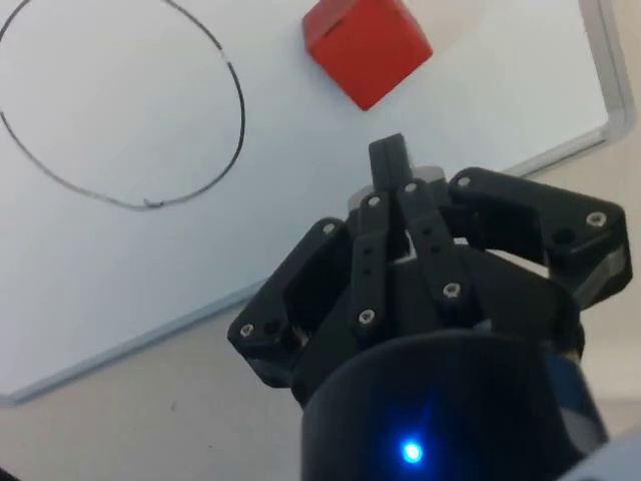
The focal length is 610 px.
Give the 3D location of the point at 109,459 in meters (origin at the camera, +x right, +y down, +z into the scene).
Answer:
(-0.229, 0.224, 0.661)

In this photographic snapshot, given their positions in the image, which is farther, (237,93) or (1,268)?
(1,268)

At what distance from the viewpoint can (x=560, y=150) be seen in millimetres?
428

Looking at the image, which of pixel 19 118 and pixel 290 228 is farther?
pixel 290 228

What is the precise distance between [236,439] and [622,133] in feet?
1.523

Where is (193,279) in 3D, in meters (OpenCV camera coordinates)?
(-0.104, 0.023, 0.495)

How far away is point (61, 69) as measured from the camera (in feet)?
1.249

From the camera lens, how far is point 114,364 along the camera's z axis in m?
0.560

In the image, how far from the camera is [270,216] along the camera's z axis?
17.98 inches

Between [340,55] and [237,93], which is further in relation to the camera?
[237,93]

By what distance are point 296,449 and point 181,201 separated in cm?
33.6

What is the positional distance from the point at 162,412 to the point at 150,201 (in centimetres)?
25.8

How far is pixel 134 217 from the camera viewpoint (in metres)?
0.454

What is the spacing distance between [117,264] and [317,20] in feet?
0.838

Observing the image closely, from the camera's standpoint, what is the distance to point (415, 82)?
392 mm

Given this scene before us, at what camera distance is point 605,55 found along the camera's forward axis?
1.260ft

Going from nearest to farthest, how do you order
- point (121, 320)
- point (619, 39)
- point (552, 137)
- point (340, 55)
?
point (340, 55) < point (619, 39) < point (552, 137) < point (121, 320)

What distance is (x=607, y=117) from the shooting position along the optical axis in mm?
412

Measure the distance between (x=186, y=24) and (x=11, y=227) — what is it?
211mm

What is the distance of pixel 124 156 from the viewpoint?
42.1 cm

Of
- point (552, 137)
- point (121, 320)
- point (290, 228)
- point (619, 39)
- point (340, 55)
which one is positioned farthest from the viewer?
point (121, 320)

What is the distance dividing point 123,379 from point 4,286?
14.1cm

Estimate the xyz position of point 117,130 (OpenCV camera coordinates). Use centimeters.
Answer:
(-13.6, -8.0, 40.8)
